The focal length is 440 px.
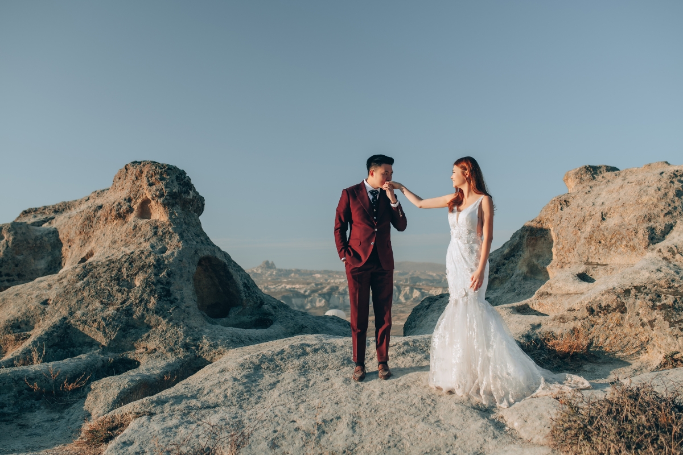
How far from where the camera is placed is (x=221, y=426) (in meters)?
3.51

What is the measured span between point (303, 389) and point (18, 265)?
8.17m

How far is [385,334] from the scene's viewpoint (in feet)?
14.8

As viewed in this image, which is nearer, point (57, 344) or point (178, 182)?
point (57, 344)

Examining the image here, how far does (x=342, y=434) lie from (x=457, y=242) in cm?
197

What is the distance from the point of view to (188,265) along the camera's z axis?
23.6 feet

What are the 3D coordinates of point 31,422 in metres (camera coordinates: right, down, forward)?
(-3.39, 2.13, 4.80)

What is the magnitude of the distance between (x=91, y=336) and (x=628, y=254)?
310 inches

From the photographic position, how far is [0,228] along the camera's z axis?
31.0 ft

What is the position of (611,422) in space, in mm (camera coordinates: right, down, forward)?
(1733, 1254, 2824)

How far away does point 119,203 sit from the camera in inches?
317

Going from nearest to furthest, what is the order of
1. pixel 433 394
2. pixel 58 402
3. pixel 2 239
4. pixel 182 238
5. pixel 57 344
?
1. pixel 433 394
2. pixel 58 402
3. pixel 57 344
4. pixel 182 238
5. pixel 2 239

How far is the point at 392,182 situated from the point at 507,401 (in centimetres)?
229

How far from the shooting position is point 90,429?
380 centimetres

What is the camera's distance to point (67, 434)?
4.47 m

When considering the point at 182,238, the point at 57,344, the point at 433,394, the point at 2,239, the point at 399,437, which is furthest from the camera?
the point at 2,239

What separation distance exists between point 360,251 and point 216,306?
4531mm

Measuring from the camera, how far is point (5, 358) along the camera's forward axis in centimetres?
599

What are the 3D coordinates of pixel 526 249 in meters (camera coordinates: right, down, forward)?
(3.71, 0.45, 8.82)

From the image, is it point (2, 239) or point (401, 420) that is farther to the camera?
point (2, 239)

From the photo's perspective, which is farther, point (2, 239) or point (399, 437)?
point (2, 239)

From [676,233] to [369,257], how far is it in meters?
4.61

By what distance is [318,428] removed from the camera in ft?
11.4
